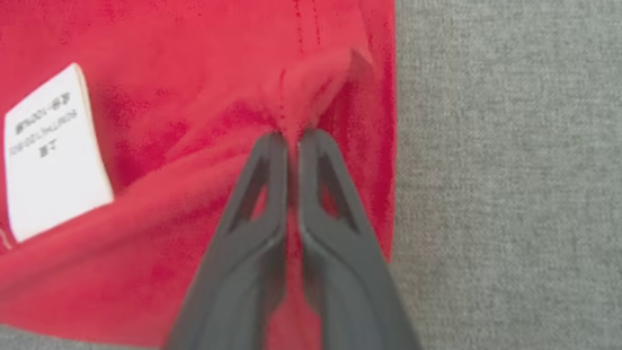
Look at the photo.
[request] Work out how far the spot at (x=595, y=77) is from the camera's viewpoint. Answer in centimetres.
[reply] 14.3
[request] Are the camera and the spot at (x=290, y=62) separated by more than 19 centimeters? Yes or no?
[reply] no
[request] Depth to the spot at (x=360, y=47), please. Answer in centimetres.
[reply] 14.3
